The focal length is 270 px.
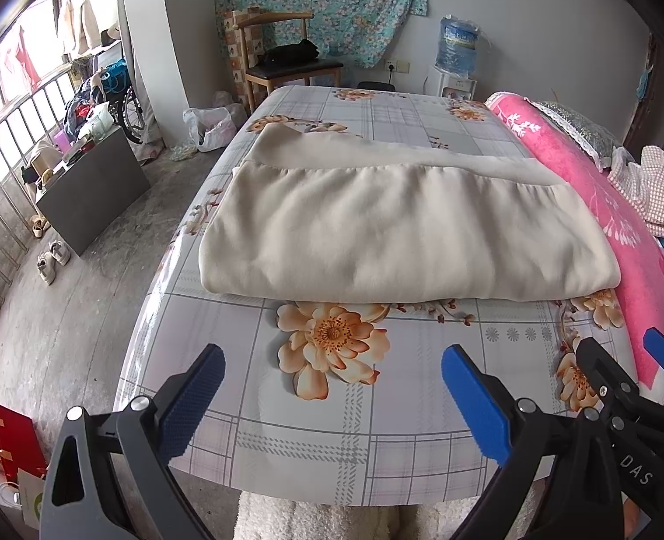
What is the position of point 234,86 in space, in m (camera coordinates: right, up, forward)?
(-0.625, 1.194, 1.364)

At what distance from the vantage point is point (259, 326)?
0.209m

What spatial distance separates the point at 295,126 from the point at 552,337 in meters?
0.482

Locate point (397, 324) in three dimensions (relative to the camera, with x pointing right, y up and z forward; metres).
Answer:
(0.053, -0.044, 0.212)

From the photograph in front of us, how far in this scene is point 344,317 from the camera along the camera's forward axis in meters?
0.215

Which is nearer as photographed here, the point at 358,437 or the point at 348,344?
the point at 358,437

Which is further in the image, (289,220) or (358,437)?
(289,220)

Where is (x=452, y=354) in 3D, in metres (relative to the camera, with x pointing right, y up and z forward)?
(0.049, -0.034, 0.098)

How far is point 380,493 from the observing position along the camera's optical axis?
137 millimetres

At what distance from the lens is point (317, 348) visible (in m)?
0.200

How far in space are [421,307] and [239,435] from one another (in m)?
0.179

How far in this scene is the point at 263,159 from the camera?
0.988 ft

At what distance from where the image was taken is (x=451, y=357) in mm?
98

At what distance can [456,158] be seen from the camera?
0.304 m

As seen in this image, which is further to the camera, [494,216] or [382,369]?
[494,216]

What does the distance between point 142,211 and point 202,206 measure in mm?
1031

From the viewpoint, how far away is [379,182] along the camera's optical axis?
262mm

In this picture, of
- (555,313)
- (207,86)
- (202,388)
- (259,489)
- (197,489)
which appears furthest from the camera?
(207,86)

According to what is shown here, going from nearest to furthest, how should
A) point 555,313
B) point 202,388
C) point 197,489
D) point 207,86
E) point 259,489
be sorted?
point 202,388 → point 259,489 → point 555,313 → point 197,489 → point 207,86

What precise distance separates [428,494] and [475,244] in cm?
22.0

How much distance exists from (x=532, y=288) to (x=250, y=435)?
27.5 centimetres

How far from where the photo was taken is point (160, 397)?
0.066 meters

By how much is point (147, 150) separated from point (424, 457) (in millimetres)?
1849
